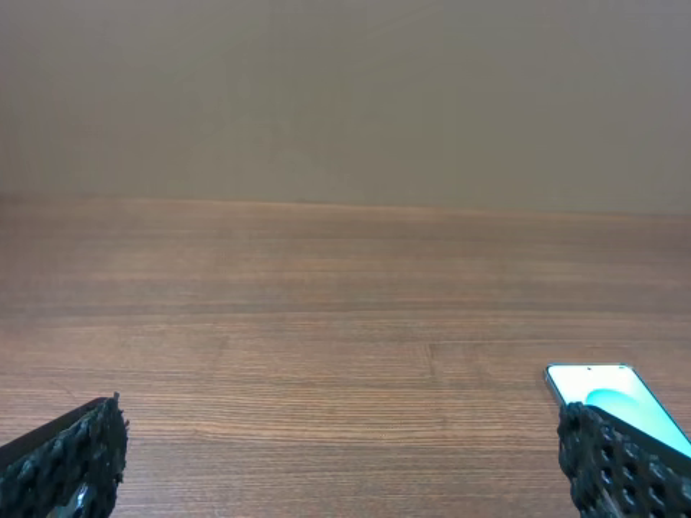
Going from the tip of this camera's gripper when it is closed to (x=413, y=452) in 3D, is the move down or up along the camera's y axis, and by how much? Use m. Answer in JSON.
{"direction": "down", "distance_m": 0.088}

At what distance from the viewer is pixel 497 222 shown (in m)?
0.602

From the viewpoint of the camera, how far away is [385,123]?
1.899ft

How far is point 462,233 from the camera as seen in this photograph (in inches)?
22.40

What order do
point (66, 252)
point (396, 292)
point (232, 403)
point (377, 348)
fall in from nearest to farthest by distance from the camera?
1. point (232, 403)
2. point (377, 348)
3. point (396, 292)
4. point (66, 252)

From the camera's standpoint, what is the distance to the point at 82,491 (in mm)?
83

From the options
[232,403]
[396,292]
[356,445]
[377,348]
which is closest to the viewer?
[356,445]

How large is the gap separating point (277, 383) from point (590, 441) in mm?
278

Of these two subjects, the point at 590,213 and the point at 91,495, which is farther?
the point at 590,213

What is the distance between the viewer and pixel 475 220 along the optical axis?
59.9cm

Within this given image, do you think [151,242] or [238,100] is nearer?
[151,242]

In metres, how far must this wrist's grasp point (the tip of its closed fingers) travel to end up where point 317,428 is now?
0.227

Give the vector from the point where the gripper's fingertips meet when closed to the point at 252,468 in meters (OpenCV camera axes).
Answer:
(-0.056, 0.092, 0.184)

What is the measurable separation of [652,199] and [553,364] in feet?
1.343

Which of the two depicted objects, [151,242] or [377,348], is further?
[151,242]

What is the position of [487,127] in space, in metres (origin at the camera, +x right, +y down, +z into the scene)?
(0.178, -0.165, 0.582)

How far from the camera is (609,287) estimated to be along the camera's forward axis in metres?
0.475

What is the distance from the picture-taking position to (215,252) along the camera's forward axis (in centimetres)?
50.5

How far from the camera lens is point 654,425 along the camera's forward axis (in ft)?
1.005

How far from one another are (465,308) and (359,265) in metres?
0.122

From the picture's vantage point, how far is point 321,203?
63.1cm

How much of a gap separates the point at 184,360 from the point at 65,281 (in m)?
0.181

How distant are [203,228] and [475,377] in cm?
35.9

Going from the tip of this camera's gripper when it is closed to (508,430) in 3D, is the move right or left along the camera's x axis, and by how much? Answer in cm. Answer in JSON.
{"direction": "right", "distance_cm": 10.9}

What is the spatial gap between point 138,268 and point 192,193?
178 mm

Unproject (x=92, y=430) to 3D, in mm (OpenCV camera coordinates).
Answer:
(-45, 31, 84)

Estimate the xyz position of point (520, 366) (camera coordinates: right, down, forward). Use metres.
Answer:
(0.139, 0.085, 0.366)
